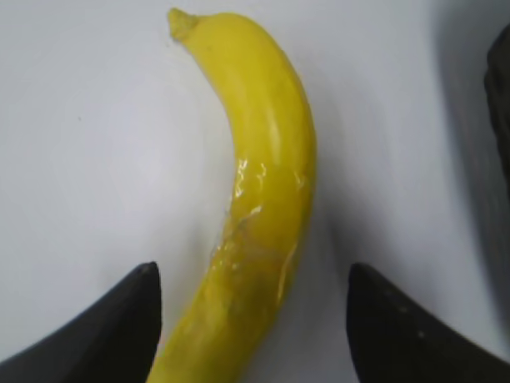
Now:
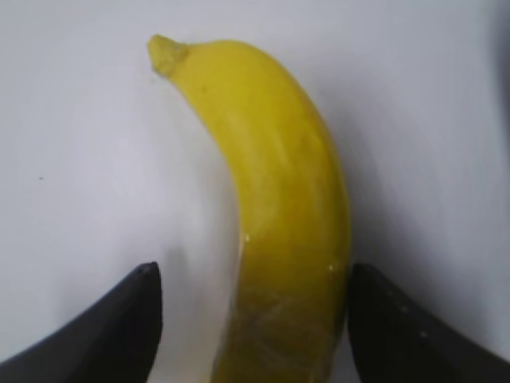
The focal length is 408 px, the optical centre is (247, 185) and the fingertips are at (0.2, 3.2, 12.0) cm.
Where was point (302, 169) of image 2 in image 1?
[280, 110]
